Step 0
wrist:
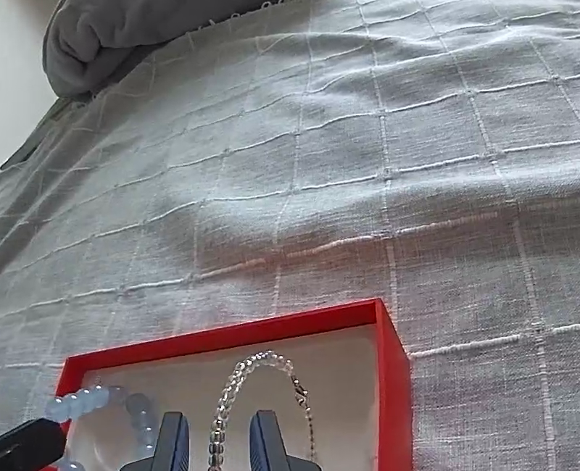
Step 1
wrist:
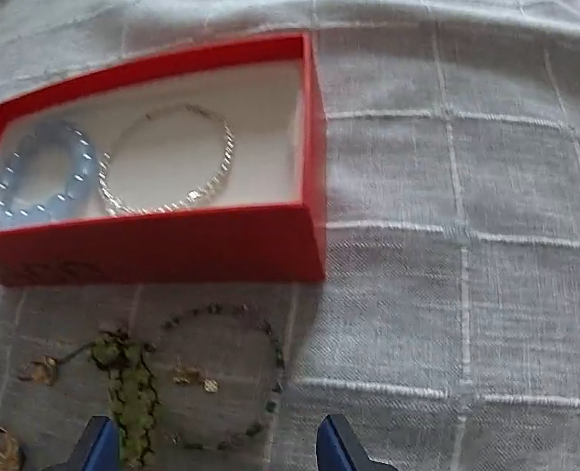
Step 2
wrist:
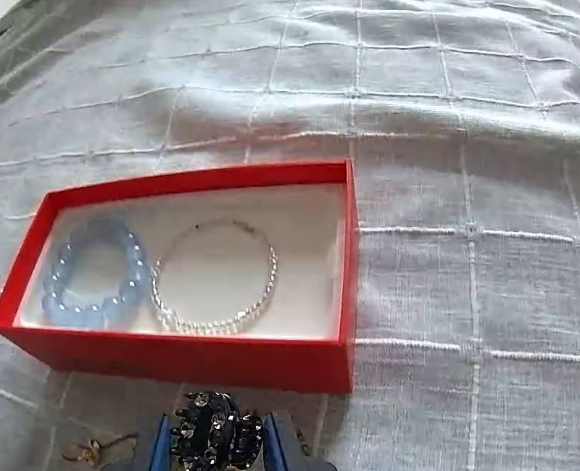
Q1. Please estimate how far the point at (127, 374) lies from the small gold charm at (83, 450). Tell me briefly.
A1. About 49mm.

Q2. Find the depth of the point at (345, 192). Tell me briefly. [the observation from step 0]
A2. Roughly 291mm from the viewpoint.

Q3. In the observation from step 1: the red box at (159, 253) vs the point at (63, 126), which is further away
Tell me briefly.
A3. The point at (63, 126) lies farther out.

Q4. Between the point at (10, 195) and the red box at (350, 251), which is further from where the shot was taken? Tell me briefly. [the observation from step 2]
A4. The point at (10, 195), it's more distant.

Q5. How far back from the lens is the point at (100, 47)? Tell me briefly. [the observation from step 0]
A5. 683mm.

